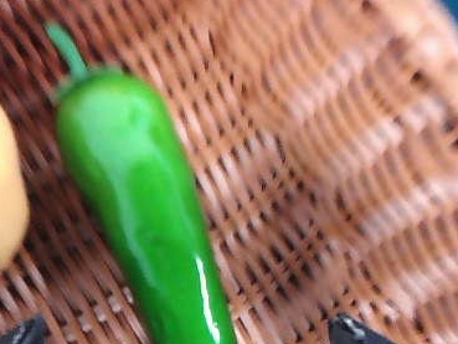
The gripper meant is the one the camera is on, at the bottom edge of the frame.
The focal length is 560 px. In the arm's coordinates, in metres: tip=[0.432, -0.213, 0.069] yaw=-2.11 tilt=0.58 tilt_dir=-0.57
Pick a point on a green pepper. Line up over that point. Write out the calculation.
Green pepper: at (161, 296)
Going straight down, the gripper lands at: (188, 335)
Offset right in the image ≈ -0.007 m
Offset up in the image ≈ 0.010 m
Image right, in the arm's axes = (cos(yaw), sin(yaw)) = (cos(-2.11), sin(-2.11)) = (-0.513, -0.858)
Image up, in the arm's axes = (-sin(yaw), cos(yaw)) = (0.858, -0.513)
Move = offset right · image right + offset up · image up = -0.007 · (-0.513, -0.858) + 0.010 · (0.858, -0.513) = (0.012, 0.001) m
Target = tip + move = (0.432, -0.213) + (0.012, 0.001) = (0.444, -0.212) m
Length of the move = √(0.012² + 0.001²) = 0.012 m
Already lined up (within 0.02 m)? 0.012 < 0.02, so yes
